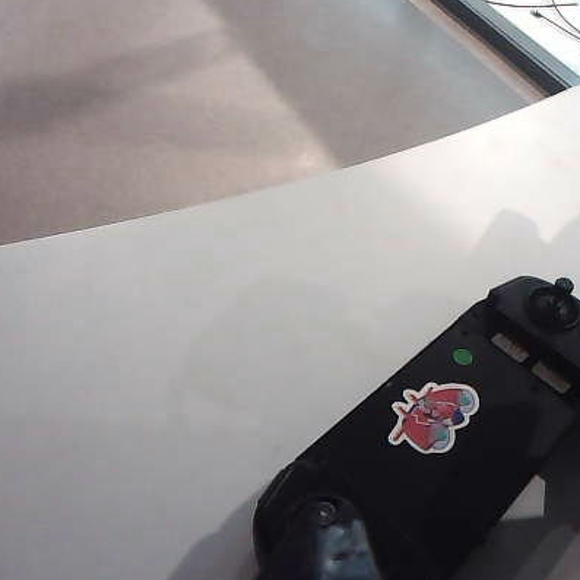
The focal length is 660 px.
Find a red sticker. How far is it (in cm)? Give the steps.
Pixel: (433, 411)
Opposite edges: (398, 418), (468, 418)
Size in the image = 468 - 398 = 70 px
Actual size ≈ 3.4 cm
Depth = focal length * actual size / size in the image = 660 * 3.4 / 70 = 32.1 cm
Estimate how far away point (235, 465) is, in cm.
30.9
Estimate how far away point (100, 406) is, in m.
0.315
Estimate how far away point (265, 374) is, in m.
0.343
